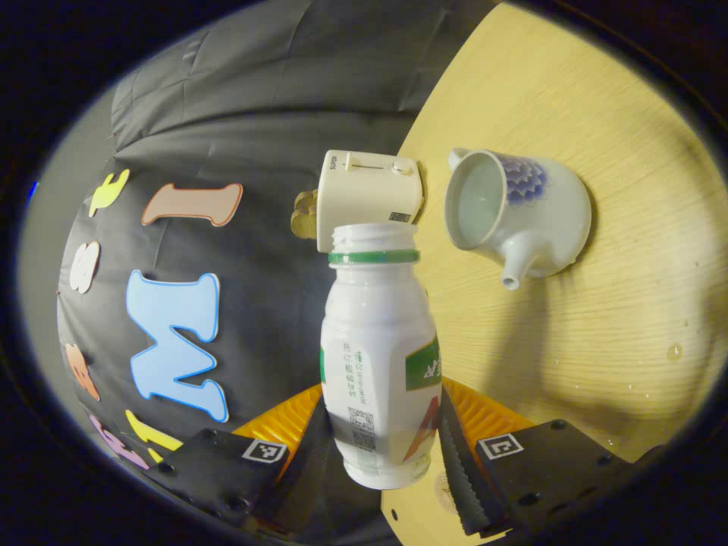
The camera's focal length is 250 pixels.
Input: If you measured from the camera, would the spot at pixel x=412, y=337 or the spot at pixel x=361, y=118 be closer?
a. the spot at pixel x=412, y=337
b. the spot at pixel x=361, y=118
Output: a
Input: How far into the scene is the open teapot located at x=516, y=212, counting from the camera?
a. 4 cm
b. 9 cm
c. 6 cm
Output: b
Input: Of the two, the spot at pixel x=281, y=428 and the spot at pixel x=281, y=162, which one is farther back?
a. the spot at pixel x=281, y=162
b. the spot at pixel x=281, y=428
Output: a
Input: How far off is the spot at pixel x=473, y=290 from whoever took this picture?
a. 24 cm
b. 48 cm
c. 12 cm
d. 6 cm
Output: a
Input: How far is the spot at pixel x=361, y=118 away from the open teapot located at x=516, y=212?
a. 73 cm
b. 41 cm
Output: a
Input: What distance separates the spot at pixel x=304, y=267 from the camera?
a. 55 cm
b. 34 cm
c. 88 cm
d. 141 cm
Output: a
